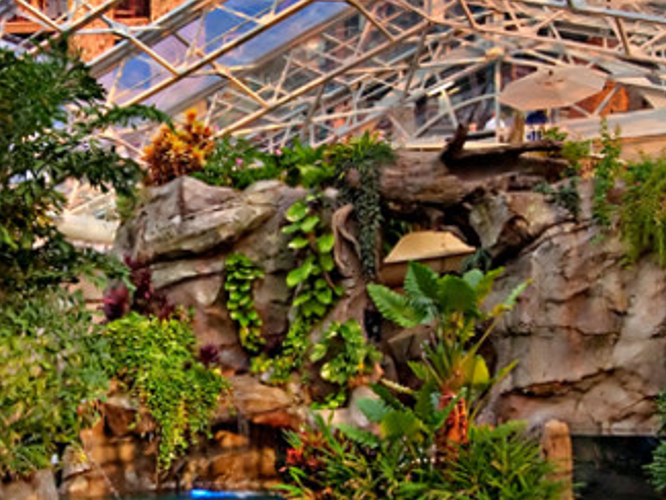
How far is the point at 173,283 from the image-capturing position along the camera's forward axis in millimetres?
18773

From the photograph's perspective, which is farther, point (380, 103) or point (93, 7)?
point (380, 103)

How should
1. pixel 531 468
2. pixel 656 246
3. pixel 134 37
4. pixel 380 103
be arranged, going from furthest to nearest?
pixel 380 103 > pixel 134 37 > pixel 656 246 > pixel 531 468

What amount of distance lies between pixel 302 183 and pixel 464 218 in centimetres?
259

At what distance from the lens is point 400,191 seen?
18382mm

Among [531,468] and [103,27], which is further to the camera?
[103,27]

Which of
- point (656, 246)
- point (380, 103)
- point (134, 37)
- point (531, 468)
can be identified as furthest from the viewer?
point (380, 103)

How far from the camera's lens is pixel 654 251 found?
56.3 feet

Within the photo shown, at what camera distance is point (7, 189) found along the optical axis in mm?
11266

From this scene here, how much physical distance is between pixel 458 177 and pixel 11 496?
29.9ft

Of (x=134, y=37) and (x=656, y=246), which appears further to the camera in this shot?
(x=134, y=37)

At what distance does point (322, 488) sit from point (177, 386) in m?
5.73

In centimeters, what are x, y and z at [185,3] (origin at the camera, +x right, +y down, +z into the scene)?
(-261, -435, 2070)

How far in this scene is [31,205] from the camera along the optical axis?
11439 millimetres

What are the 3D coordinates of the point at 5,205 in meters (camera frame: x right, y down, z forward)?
(-3.22, -0.44, 11.25)

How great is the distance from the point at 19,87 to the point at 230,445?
347 inches

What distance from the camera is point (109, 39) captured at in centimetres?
2421

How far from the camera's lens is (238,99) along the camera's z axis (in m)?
27.0

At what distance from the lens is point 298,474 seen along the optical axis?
1183 cm

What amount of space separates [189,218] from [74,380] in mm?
7312

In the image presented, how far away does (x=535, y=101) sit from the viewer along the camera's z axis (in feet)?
62.5

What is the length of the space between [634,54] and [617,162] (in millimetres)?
3841

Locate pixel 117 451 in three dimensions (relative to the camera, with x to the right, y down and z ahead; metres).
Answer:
(-3.30, 3.11, 17.71)
